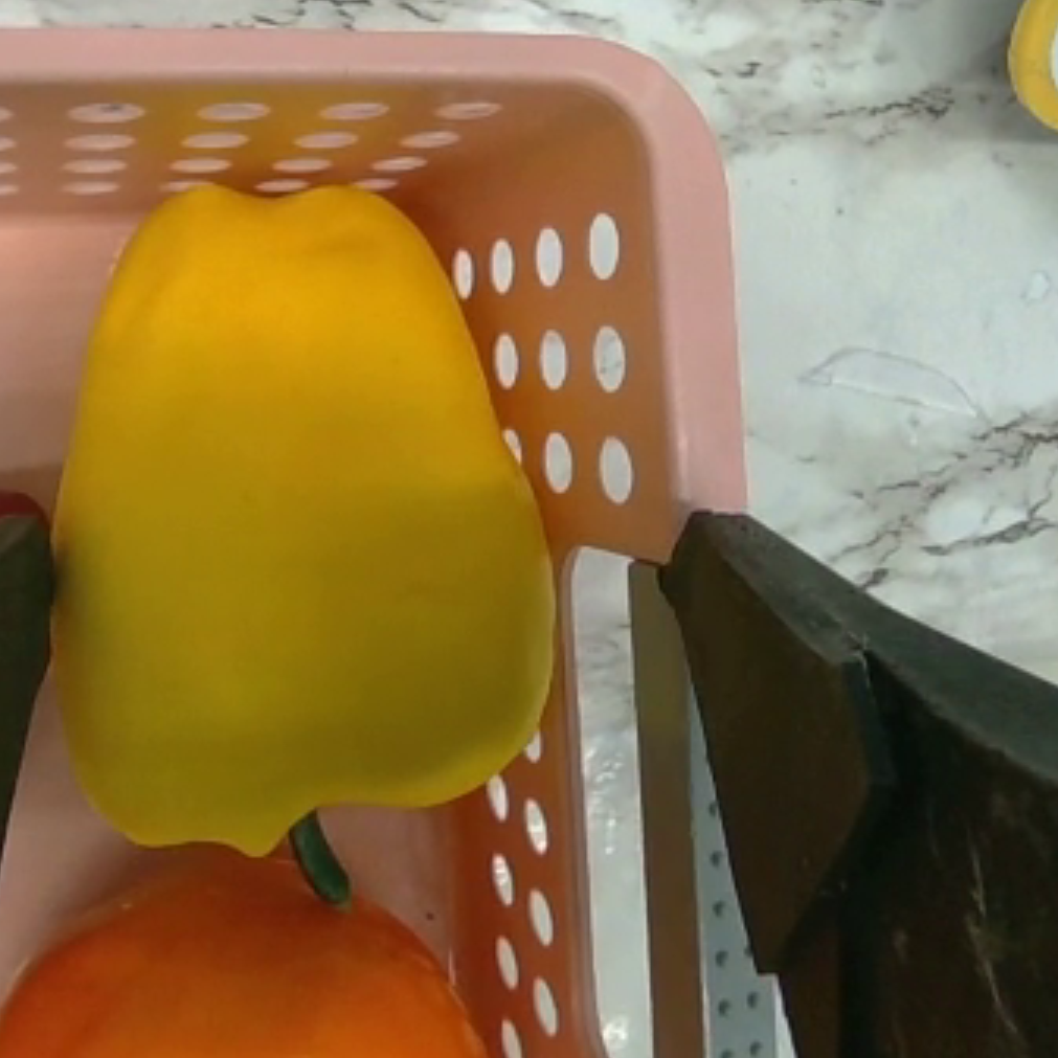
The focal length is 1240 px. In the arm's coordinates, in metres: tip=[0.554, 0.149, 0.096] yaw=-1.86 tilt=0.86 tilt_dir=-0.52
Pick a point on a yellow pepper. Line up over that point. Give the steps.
Yellow pepper: pixel (299, 535)
Going straight down, the gripper lands at: (346, 525)
Error right in the image ≈ -0.006 m
Error up in the image ≈ -0.001 m
Image right, in the arm's axes = (cos(yaw), sin(yaw)) = (cos(-1.86), sin(-1.86)) = (-0.285, -0.958)
Image up, in the arm's axes = (-sin(yaw), cos(yaw)) = (0.958, -0.285)
Move = error right × image right + error up × image up = -0.006 × (-0.285, -0.958) + (-0.001) × (0.958, -0.285) = (0.001, 0.006) m
Target = tip + move = (0.554, 0.149) + (0.001, 0.006) = (0.555, 0.155) m
Length of the move = √(0.001² + 0.006²) = 0.006 m
Lined up before the move (within 0.02 m)? 0.006 < 0.02, so yes
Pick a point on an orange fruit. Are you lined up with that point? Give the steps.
Orange fruit: pixel (227, 1009)
Going straight down, the gripper lands at: (346, 525)
Error right in the image ≈ -0.016 m
Error up in the image ≈ -0.066 m
Image right, in the arm's axes = (cos(yaw), sin(yaw)) = (cos(-1.86), sin(-1.86)) = (-0.285, -0.958)
Image up, in the arm's axes = (-sin(yaw), cos(yaw)) = (0.958, -0.285)
Move = error right × image right + error up × image up = -0.016 × (-0.285, -0.958) + (-0.066) × (0.958, -0.285) = (-0.059, 0.034) m
Target = tip + move = (0.554, 0.149) + (-0.059, 0.034) = (0.495, 0.183) m
Length of the move = √((-0.059)² + 0.034²) = 0.068 m
Lined up (within 0.02 m)? 0.068 ≥ 0.02, so no
